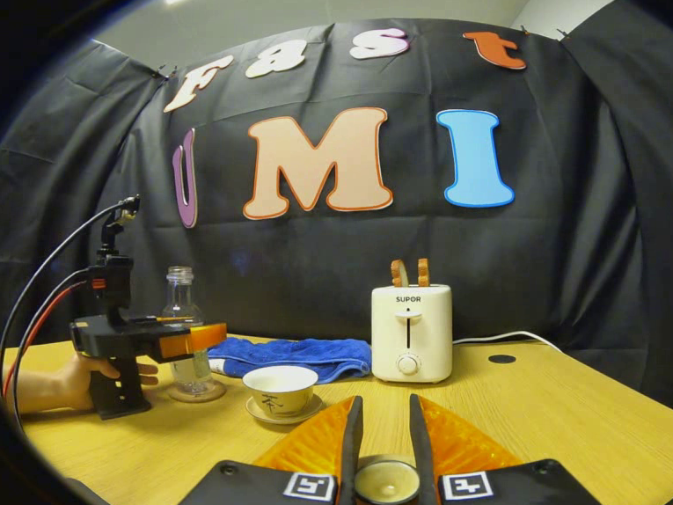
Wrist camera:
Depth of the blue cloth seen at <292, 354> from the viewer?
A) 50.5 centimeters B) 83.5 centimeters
A) 50.5 centimeters
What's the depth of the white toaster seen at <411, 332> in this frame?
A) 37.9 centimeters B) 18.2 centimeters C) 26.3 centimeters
A) 37.9 centimeters
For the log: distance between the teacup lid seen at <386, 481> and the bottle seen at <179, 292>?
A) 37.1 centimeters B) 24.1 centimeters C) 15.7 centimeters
A) 37.1 centimeters
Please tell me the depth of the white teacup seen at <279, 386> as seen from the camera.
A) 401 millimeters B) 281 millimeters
B) 281 millimeters
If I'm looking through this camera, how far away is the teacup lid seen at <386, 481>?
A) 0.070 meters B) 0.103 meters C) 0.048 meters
A) 0.070 meters
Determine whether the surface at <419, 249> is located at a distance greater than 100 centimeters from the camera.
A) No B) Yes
A) No
